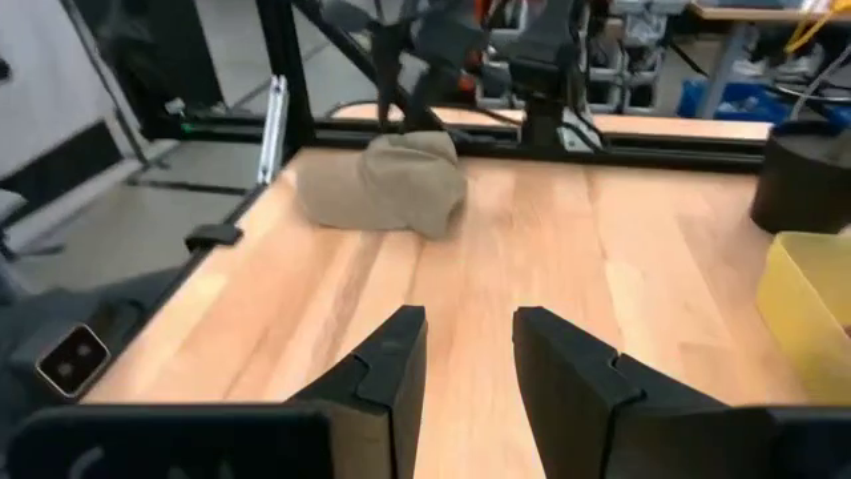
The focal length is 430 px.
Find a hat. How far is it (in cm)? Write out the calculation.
Pixel: (396, 188)
Edge pixels: (297, 184), (466, 184)
Apparent size = 466 − 297 = 169 px
Real size ≈ 20.3 cm
Depth = focal length × real size ÷ apparent size = 430 × 20.3 ÷ 169 = 51.7 cm
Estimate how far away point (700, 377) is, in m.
0.334
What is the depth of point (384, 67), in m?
0.386
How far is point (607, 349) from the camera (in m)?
0.077
